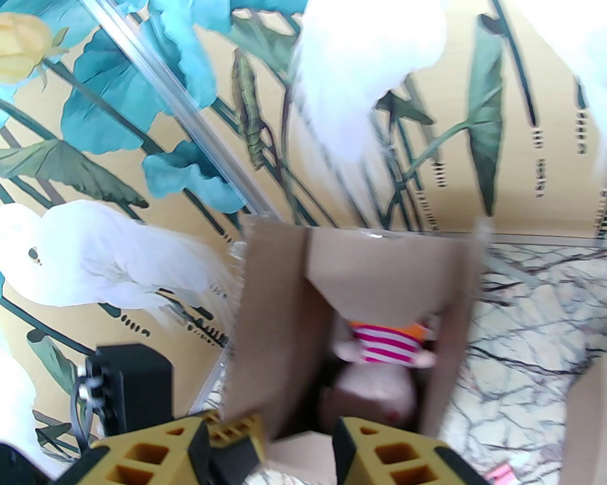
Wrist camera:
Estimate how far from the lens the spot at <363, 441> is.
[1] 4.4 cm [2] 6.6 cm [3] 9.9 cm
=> 2
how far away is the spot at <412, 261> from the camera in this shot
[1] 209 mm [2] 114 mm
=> 1
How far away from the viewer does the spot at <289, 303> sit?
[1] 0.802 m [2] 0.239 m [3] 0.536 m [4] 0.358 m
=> 2
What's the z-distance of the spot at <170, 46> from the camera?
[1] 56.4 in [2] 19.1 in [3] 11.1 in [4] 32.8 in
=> 2
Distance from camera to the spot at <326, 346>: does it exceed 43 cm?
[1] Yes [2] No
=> 2
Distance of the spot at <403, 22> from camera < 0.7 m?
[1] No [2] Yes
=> 2
